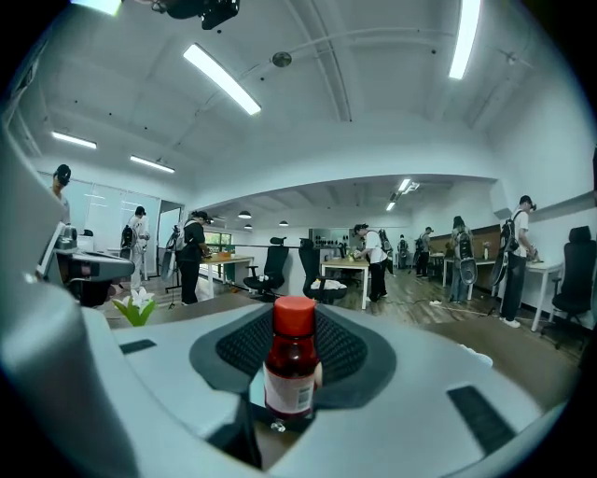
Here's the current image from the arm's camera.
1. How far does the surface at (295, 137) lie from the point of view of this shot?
2.57 m
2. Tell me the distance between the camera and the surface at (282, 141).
2.70 m
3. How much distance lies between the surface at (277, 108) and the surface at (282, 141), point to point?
0.70 m
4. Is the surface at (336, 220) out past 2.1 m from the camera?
yes
